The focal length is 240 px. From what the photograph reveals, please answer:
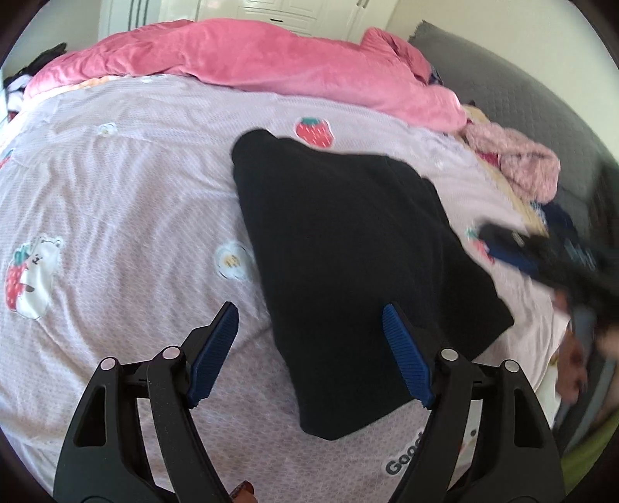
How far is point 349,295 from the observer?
131 millimetres

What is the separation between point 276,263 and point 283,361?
6.9 centimetres

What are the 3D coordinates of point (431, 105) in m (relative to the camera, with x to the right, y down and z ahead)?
(0.322, -0.372, 0.488)

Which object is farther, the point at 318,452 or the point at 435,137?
the point at 435,137

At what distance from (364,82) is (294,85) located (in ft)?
0.454

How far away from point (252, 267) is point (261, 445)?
137 millimetres

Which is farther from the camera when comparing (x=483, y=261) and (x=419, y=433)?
(x=483, y=261)

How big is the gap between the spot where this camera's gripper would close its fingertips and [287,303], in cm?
1.3

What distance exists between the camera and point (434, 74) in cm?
103.1

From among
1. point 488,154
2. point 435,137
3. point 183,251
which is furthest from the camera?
point 488,154

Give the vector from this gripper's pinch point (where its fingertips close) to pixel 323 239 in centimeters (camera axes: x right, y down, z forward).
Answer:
(0.9, -4.0, 1.8)

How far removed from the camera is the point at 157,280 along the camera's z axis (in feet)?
0.514

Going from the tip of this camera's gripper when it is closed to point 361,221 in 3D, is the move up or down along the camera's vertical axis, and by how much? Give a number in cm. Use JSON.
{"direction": "up", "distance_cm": 5.2}

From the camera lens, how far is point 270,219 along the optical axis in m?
0.164

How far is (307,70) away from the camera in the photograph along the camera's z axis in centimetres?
34.4

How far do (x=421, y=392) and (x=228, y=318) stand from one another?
0.284ft

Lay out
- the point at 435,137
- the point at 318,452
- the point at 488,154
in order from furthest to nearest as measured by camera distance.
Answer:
1. the point at 488,154
2. the point at 435,137
3. the point at 318,452

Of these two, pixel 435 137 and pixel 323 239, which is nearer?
pixel 323 239

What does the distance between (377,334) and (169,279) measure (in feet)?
0.502

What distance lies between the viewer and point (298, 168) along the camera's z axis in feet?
0.601

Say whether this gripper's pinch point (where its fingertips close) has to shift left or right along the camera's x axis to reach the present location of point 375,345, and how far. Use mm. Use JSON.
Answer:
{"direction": "right", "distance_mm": 37}

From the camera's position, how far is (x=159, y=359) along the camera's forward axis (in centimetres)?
6.5

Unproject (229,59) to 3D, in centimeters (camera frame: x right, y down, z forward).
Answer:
(-15.2, -36.0, 33.4)

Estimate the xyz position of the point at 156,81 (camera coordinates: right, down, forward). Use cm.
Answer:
(-29.1, -31.4, 30.0)

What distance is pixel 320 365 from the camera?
117mm

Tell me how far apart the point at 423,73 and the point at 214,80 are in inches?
41.80

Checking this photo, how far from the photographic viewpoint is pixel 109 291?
5.24 inches
